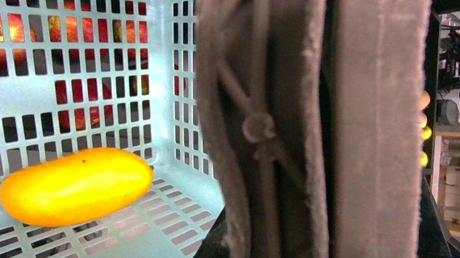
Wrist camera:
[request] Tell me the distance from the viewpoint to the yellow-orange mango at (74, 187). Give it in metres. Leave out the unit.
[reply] 0.251
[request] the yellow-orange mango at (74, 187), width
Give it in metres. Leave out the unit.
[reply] 0.057
